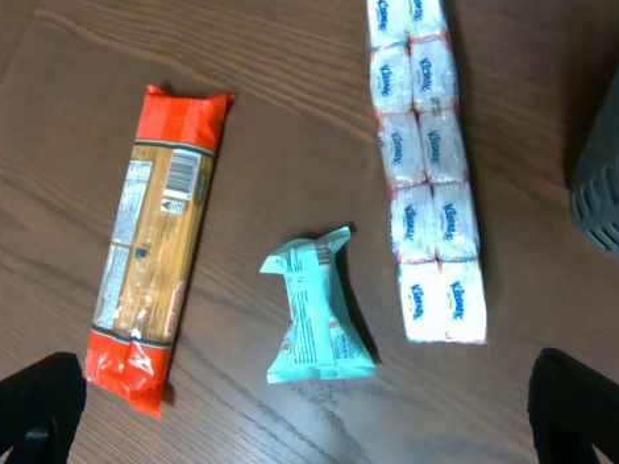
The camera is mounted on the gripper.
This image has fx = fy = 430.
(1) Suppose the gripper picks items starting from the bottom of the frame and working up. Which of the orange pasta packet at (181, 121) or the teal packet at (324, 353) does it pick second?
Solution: the orange pasta packet
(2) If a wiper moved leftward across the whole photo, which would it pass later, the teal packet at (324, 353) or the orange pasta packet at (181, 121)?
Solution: the orange pasta packet
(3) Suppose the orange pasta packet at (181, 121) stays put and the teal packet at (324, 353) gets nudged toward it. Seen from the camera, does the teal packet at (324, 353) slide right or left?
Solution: left
